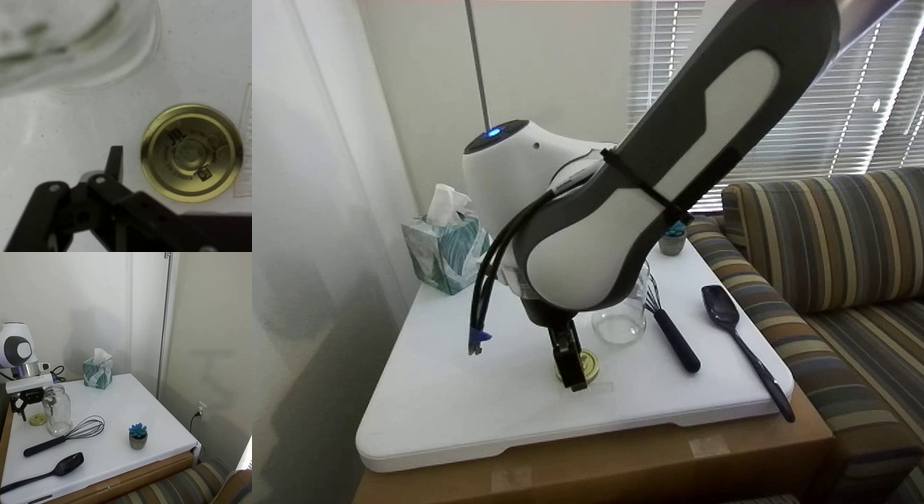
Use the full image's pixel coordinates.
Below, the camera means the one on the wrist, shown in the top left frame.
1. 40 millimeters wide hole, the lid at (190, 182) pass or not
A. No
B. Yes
A
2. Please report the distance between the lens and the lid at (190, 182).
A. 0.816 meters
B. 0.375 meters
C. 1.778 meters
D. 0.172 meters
D
